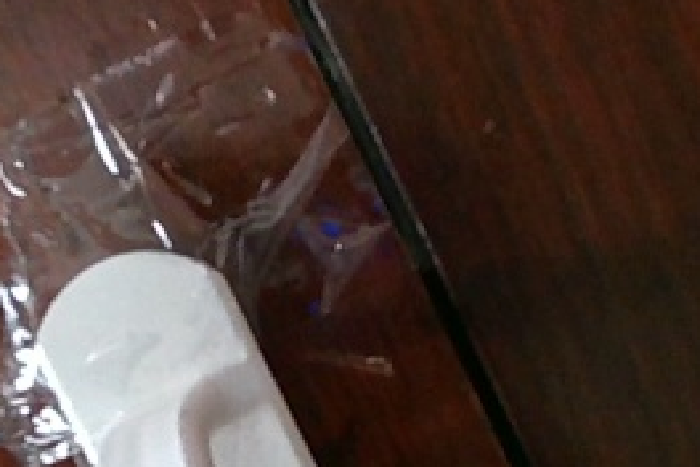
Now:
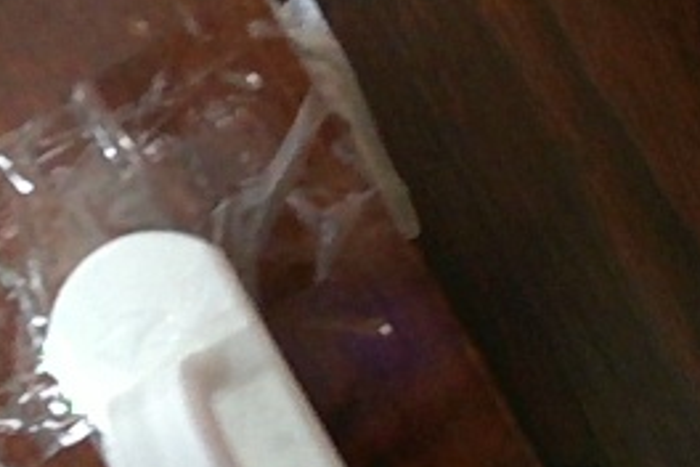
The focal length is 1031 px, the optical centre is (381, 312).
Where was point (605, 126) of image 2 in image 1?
out of view
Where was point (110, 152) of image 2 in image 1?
moved
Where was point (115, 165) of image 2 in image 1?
moved
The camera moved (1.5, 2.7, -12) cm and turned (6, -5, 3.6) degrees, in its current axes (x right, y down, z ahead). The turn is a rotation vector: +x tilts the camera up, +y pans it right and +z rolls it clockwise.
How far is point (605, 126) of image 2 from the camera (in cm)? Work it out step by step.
Match in image 1: out of view, so can't triangulate
Estimated depth ≈ 26.6 cm
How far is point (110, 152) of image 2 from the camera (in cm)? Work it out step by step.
Match in image 1: it moved, so can't triangulate
Estimated depth ≈ 16.5 cm
